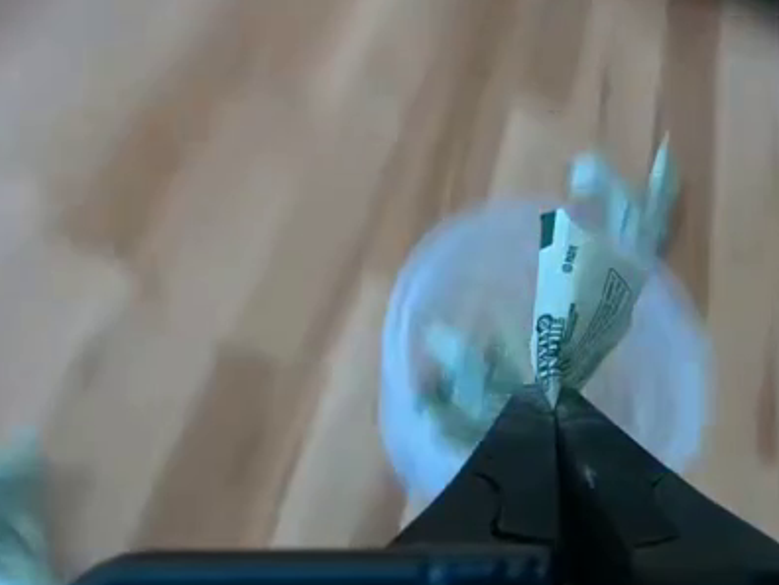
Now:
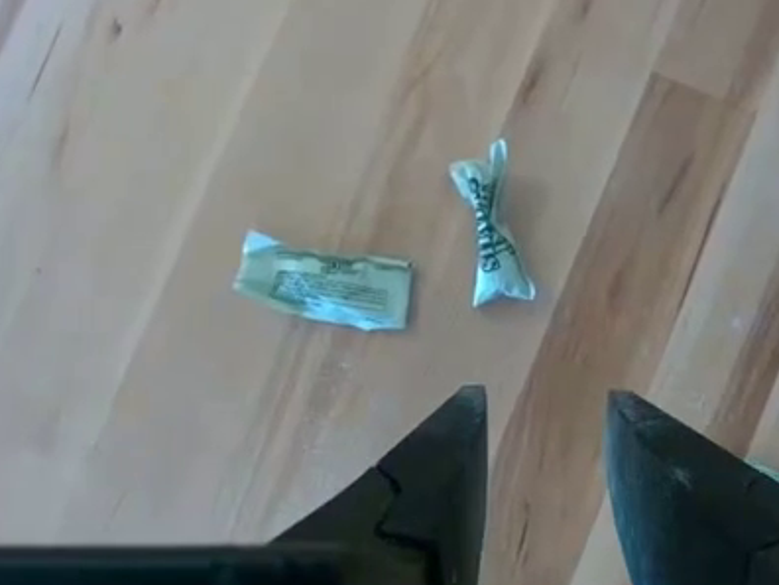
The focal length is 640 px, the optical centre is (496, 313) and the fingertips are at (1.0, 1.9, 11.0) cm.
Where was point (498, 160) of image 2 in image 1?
[24, 455]
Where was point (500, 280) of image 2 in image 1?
out of view
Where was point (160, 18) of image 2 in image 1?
out of view
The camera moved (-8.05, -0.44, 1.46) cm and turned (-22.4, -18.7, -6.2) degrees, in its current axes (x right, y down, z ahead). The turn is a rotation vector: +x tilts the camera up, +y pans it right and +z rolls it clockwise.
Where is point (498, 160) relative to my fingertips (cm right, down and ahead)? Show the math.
In image 1: (24, 455)
Lens distortion: small
Without the rotation = (24, 455) rotated by (22.4, 18.7, 6.2) degrees = (294, 163)
Parallax in x = 294 - 498 = -204 px
Pixels from centre = 294 - 496 = -202 px
Depth = (focal length · move right - pixels from centre · move ahead) / parallax = (640 · (-8.05) - (-202) · 1.46) / (-204) = (-5152 - (-294.92)) / (-204) = -4857.08 / (-204) = 23.8 cm
Right of the camera = (x - centre x) · depth / focal length = (498 - 496) · 23.8 / 640 = 0.1 cm
Down from the camera = (y - centre y) · depth / focal length = (160 - 313) · 23.8 / 640 = -5.7 cm
From the fingertips = (right, down, depth) - fingertips = (0.1, -5.7, 23.8) - (1.0, 1.9, 11.0) = (-0.9, -7.6, 12.8) cm
If I closed now, would that point be between the fingertips? no
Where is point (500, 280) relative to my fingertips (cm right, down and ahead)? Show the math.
In image 1: out of view, so can't triangulate
Depth ≈ 22.9 cm
Right of the camera = (x - centre x) · depth / focal length = (500 - 496) · 22.9 / 640 = 0.1 cm
Down from the camera = (y - centre y) · depth / focal length = (280 - 313) · 22.9 / 640 = -1.2 cm
From the fingertips = (right, down, depth) - fingertips = (0.1, -1.2, 22.9) - (1.0, 1.9, 11.0) = (-0.9, -3.1, 11.9) cm
If I closed now, would that point be between the fingertips? no
